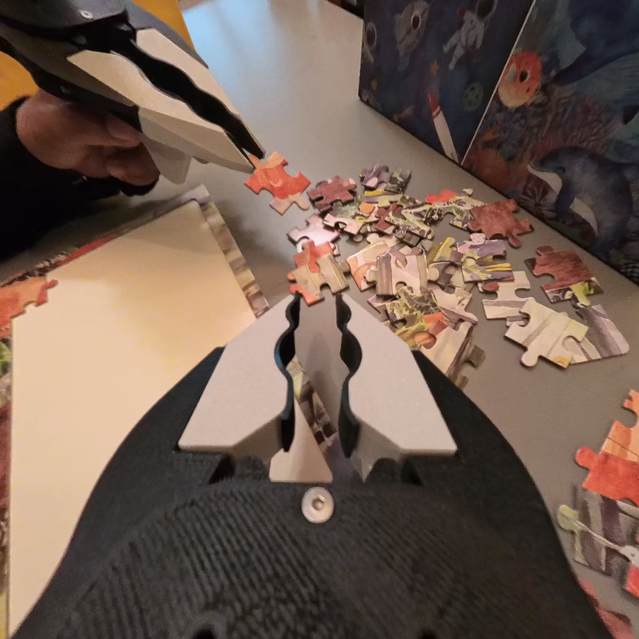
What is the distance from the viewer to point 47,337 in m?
0.218

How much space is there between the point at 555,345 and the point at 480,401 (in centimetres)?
5.6

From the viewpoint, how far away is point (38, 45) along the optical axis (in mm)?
138

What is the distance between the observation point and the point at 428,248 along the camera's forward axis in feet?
0.649

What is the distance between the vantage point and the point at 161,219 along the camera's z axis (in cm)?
25.8

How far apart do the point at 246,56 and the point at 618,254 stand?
1.574ft

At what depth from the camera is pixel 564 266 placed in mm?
178

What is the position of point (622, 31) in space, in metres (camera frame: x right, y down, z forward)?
(0.145, -0.137, 0.128)

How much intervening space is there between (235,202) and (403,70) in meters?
0.186

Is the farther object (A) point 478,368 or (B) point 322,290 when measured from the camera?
(B) point 322,290

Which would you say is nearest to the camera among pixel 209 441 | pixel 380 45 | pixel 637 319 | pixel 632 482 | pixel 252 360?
pixel 209 441

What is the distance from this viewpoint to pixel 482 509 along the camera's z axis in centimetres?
5.3

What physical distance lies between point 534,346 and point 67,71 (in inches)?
11.67

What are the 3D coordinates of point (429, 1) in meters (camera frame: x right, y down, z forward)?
(0.078, -0.227, 0.191)

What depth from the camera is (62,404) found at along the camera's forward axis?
191mm

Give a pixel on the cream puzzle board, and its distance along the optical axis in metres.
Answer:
[121, 328], 0.211 metres

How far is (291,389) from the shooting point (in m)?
0.079

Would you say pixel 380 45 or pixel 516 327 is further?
pixel 380 45
